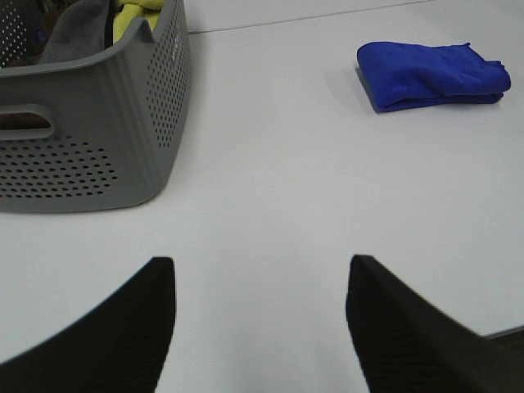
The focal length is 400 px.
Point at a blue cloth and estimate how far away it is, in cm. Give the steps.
Location: (408, 75)
Endpoints: (432, 47), (436, 104)
Apparent size = √((436 − 432)² + (104 − 47)²) = 57 px
True size ≈ 8.1 cm
Distance from the camera = focal length × true size ÷ apparent size = 400 × 8.1 ÷ 57 = 56.8 cm
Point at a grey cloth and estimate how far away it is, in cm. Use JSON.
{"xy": [79, 33], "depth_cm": 47.6}
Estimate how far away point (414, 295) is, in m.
0.094
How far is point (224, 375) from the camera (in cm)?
33.9
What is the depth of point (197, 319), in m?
0.370
